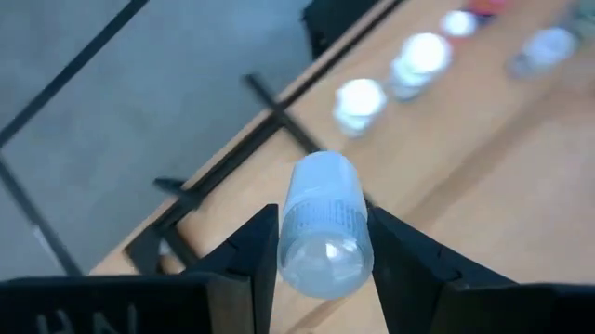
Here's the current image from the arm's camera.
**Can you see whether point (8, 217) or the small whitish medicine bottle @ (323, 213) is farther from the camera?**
point (8, 217)

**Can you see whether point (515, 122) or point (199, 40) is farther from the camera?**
point (199, 40)

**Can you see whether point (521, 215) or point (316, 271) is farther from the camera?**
point (521, 215)

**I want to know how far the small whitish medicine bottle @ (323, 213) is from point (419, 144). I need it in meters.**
0.313

